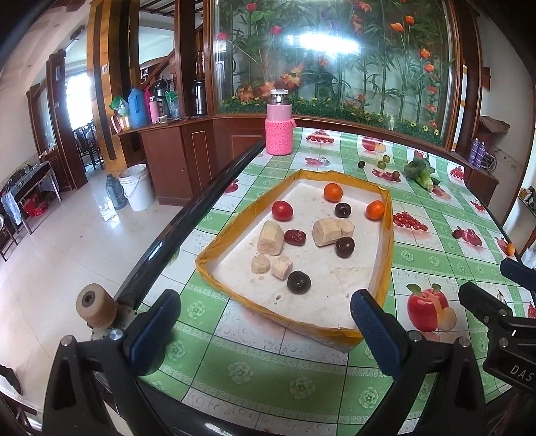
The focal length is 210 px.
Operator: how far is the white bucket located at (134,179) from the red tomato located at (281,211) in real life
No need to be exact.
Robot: 1.70 metres.
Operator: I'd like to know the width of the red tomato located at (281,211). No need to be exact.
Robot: 0.03 metres.
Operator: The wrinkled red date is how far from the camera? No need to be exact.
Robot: 0.27 metres.
